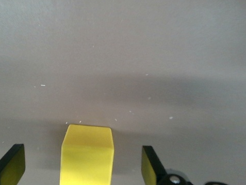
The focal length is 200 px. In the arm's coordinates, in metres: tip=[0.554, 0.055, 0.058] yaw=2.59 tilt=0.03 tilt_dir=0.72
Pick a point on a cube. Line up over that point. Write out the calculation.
Cube: pixel (87, 166)
Spot straight below the gripper: (88, 121)
Gap right in the picture ~ 0.001 m
Gap up in the picture ~ -0.026 m
Picture right, in the arm's axes = (cos(yaw), sin(yaw)) = (cos(2.59), sin(2.59)) = (-0.852, 0.524)
Picture up, in the arm's axes = (-sin(yaw), cos(yaw)) = (-0.524, -0.852)
Move = gap right * picture right + gap up * picture up = 0.001 * (-0.852, 0.524) + (-0.026) * (-0.524, -0.852) = (0.013, 0.023) m
New position = tip + move = (0.554, 0.055) + (0.013, 0.023) = (0.567, 0.078) m
Distance to move = sqrt(0.013**2 + 0.023**2) = 0.026 m
Already lined up (within 0.02 m)? 0.026 >= 0.02, so no
